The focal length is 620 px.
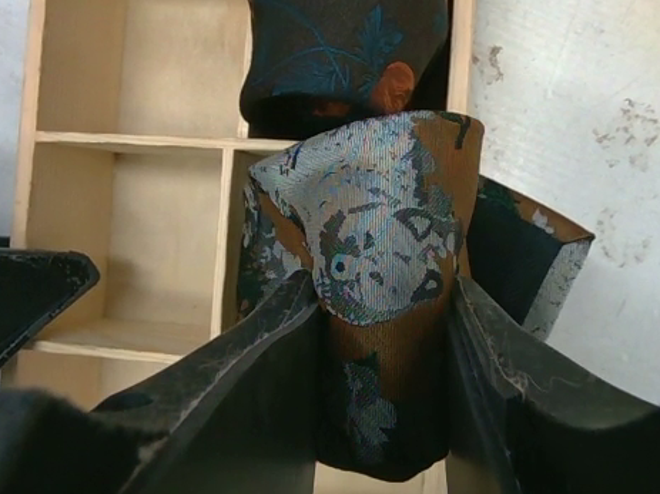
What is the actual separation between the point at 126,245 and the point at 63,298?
50mm

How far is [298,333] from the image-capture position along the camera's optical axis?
0.110 m

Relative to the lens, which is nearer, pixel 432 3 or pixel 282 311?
pixel 282 311

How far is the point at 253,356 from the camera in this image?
0.092m

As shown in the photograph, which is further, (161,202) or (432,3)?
(161,202)

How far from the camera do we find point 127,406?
75 millimetres

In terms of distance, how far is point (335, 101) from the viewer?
172 millimetres

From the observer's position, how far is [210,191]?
274 millimetres

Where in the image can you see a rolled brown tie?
(379, 211)

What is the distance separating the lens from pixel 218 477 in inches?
2.64

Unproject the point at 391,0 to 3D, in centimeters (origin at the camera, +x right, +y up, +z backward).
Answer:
(1.7, 6.8, -16.7)

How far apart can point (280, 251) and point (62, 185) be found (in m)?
0.147

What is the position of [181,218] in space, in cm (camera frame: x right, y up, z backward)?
(-6.4, 1.3, -27.7)

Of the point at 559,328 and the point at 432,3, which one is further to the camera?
the point at 559,328

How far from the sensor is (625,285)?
243 millimetres

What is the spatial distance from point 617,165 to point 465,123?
0.490ft

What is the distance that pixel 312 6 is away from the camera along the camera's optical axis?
0.555 feet
